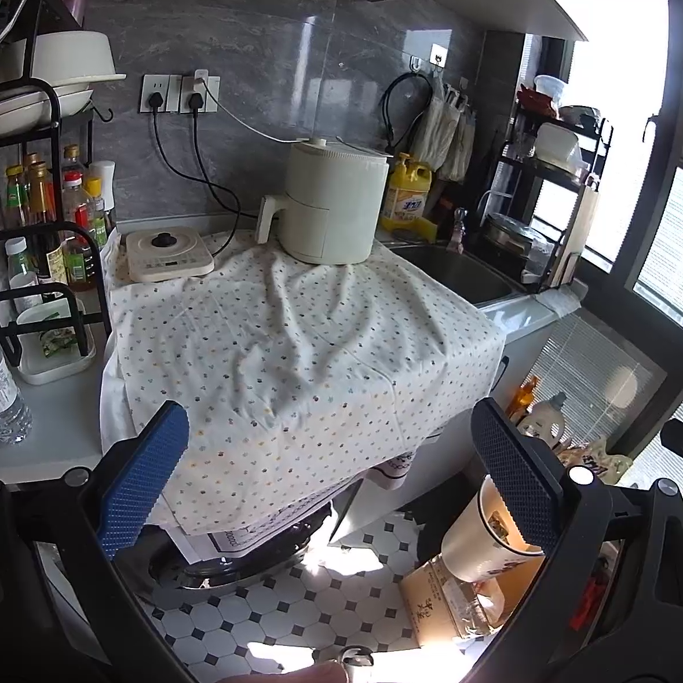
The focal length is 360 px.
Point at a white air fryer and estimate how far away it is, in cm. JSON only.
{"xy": [333, 204], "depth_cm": 71.0}
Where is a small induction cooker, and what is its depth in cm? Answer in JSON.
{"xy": [165, 254], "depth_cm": 67.2}
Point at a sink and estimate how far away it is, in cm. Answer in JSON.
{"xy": [455, 271], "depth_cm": 106.1}
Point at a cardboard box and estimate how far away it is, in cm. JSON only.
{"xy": [449, 598], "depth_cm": 65.9}
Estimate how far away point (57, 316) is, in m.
0.443
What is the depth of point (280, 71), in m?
0.718
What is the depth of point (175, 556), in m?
0.493
